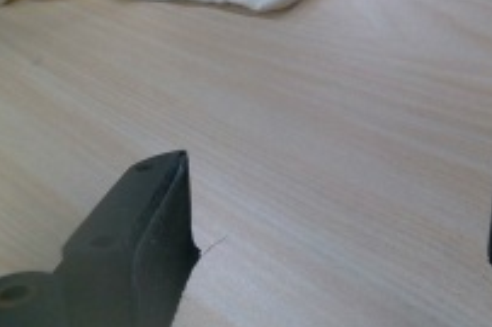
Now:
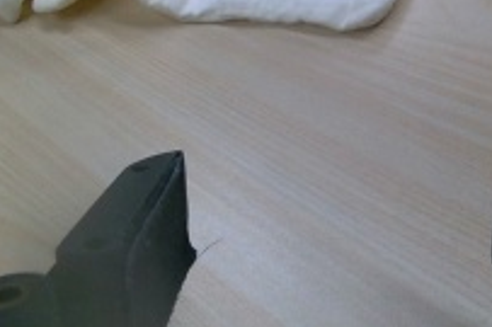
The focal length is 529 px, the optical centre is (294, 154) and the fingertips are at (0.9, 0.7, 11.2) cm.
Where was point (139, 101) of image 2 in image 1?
[105, 122]
